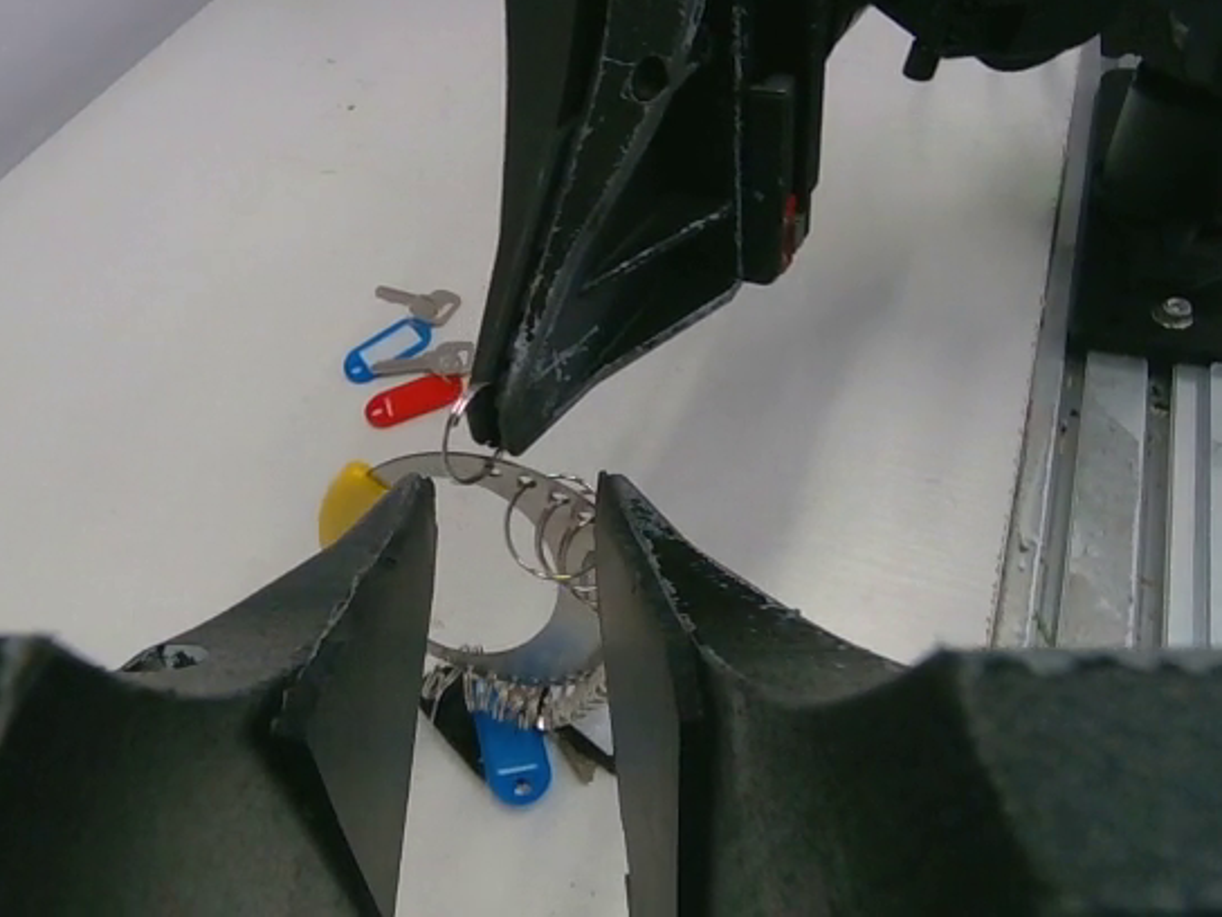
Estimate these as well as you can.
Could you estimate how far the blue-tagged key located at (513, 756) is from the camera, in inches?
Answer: 11.6 in
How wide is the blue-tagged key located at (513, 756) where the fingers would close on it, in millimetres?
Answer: 22 mm
